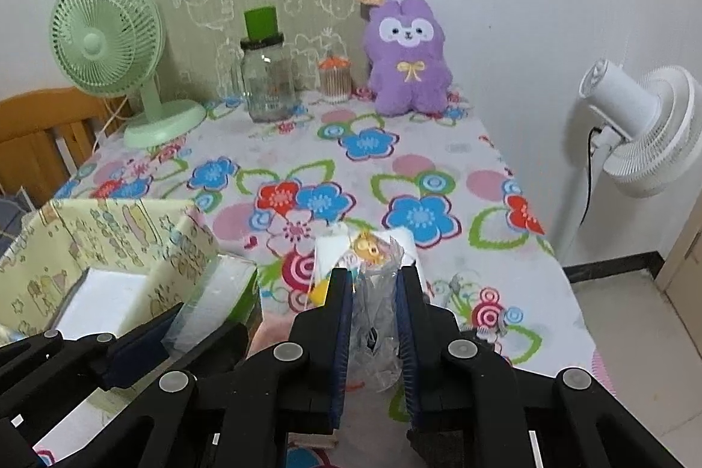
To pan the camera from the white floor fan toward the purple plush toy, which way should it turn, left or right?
Left
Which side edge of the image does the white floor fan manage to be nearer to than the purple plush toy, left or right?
Right
